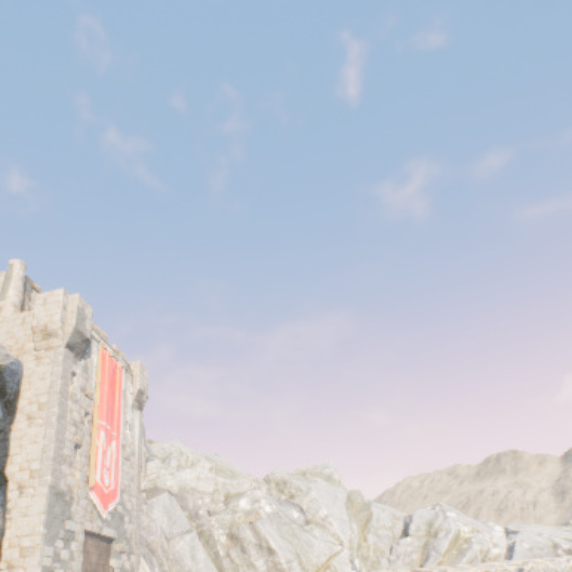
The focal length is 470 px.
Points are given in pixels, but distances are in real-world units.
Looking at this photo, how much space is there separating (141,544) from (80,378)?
38.8 ft

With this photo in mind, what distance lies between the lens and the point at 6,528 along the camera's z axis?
52.5 ft

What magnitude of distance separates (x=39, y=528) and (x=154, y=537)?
1302cm

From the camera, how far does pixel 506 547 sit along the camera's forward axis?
117 feet

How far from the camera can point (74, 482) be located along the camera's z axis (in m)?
18.7

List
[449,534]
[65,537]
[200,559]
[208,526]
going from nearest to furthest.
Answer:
[65,537] → [200,559] → [208,526] → [449,534]

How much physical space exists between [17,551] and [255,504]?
21952mm

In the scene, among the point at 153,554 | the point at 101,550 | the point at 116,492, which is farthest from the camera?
the point at 153,554

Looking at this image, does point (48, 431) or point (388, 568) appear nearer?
point (48, 431)

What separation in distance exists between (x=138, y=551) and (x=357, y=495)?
28951mm

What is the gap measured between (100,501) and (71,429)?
380 cm

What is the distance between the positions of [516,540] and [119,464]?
3031 centimetres

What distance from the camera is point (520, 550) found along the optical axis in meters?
34.6

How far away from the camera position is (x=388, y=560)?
1363 inches

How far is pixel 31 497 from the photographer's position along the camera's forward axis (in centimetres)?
1664

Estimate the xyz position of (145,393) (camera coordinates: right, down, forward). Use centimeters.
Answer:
(-886, 683, 2820)

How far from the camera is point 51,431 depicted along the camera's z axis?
59.8 feet

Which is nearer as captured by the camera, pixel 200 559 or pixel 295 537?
pixel 200 559

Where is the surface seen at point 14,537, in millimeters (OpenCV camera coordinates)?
(-10496, 9694, 15786)

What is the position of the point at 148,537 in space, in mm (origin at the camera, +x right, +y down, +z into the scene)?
(-8558, 15767, 26736)

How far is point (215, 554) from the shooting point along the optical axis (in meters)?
30.3

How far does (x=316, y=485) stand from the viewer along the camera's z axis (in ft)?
129

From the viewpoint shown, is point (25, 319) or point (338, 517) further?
point (338, 517)
